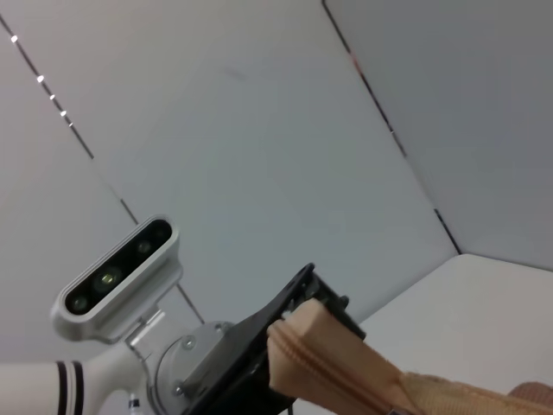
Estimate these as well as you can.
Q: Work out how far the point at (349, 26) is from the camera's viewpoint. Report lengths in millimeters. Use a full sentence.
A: The z-distance from the camera to the point at (349, 26) is 764 millimeters.
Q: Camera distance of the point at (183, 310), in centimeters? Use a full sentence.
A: From the viewpoint of this photo, the point at (183, 310) is 78.1 centimeters away.
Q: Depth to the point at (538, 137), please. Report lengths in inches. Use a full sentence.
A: The depth of the point at (538, 137) is 21.9 inches.
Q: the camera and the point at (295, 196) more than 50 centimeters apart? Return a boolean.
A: true
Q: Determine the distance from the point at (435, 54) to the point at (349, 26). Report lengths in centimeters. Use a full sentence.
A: From the point at (435, 54) to the point at (349, 26) it is 17.6 centimeters.
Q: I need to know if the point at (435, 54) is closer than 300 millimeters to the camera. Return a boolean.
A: false
